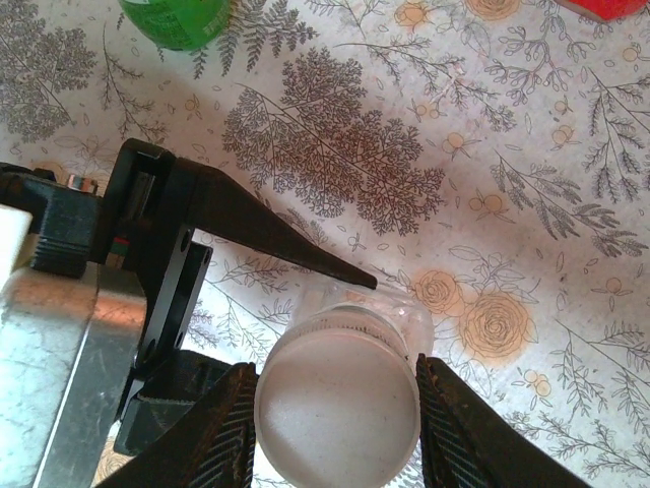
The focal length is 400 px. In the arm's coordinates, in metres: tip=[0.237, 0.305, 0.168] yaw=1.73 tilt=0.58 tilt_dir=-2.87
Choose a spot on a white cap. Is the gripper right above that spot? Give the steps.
White cap: at (335, 386)
Going straight down, the gripper lands at: (334, 380)
Gap right in the image ≈ 0.001 m
Gap up in the image ≈ 0.001 m
Image right, in the arm's axes = (cos(yaw), sin(yaw)) = (cos(1.73), sin(1.73)) = (-0.159, 0.987)
Image up, in the arm's axes = (-sin(yaw), cos(yaw)) = (-0.987, -0.159)
Move = gap right × image right + gap up × image up = 0.001 × (-0.159, 0.987) + 0.001 × (-0.987, -0.159) = (-0.001, 0.001) m
Goal = tip + move = (0.237, 0.305) + (-0.001, 0.001) = (0.236, 0.306) m
Distance to move = √((-0.001)² + 0.001²) = 0.001 m
Lined up (within 0.02 m)? 0.001 < 0.02, so yes
